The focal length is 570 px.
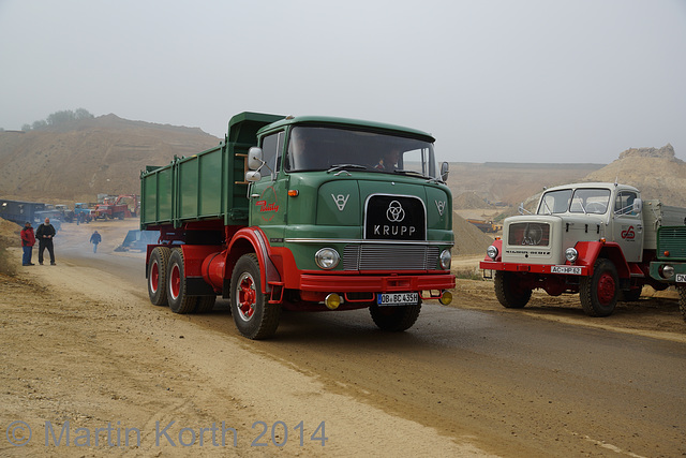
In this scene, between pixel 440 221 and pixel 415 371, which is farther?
pixel 440 221

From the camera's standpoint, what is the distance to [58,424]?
385cm

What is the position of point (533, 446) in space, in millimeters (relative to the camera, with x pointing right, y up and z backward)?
(1309, -1497, -3891)

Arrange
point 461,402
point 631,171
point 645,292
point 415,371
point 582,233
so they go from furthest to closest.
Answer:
point 631,171, point 645,292, point 582,233, point 415,371, point 461,402

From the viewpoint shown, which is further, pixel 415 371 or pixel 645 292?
pixel 645 292

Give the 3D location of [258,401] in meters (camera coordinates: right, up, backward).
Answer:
(-0.70, -1.44, -4.73)

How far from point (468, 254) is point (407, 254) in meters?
25.6

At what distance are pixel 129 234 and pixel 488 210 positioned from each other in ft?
168

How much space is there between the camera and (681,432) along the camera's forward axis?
428 cm

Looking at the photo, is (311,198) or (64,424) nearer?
(64,424)

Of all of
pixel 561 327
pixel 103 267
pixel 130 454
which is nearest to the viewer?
pixel 130 454

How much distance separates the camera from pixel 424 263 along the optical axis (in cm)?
726

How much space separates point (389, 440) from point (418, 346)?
11.4ft

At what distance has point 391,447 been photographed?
378cm

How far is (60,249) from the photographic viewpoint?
35094 mm

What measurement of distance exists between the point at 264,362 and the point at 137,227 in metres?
43.6

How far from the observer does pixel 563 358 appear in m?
6.81

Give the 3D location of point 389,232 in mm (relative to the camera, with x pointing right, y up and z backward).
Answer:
(570, -39, -6918)

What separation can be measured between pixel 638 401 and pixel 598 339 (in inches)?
131

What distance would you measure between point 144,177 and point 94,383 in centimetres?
912

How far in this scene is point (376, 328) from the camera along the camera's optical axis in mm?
8805

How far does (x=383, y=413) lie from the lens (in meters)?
4.50

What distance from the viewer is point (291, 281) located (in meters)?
6.75
